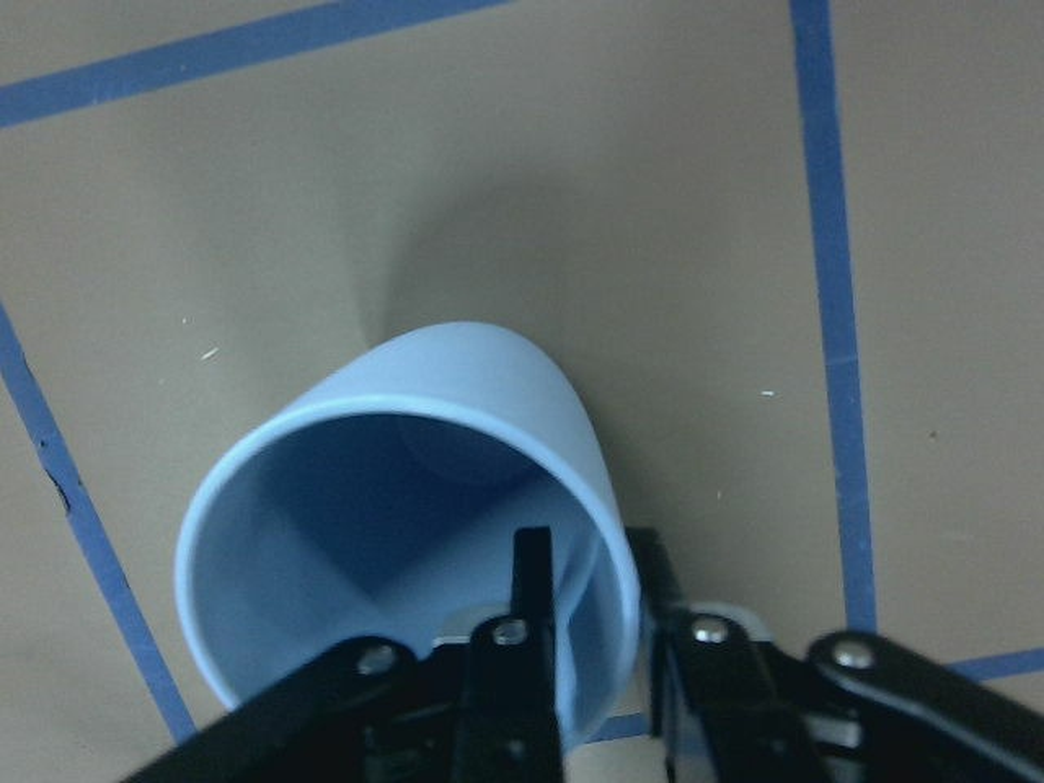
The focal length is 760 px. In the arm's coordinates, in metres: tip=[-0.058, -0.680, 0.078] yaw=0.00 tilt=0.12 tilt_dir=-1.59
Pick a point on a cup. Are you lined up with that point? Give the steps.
Cup: pixel (367, 509)
Going straight down, the gripper lands at: (590, 573)
Gap right in the image ≈ -0.056 m
Gap up in the image ≈ -0.003 m
Image right, in the arm's axes = (cos(yaw), sin(yaw)) = (cos(0.00), sin(0.00)) = (1.000, 0.000)
Image up, in the arm's axes = (-sin(yaw), cos(yaw)) = (0.000, 1.000)
Move = gap right × image right + gap up × image up = -0.056 × (1.000, 0.000) + (-0.003) × (0.000, 1.000) = (-0.056, -0.003) m
Target = tip + move = (-0.058, -0.680) + (-0.056, -0.003) = (-0.114, -0.683) m
Length of the move = √((-0.056)² + (-0.003)²) = 0.056 m
Lined up (within 0.02 m)? 0.056 ≥ 0.02, so no
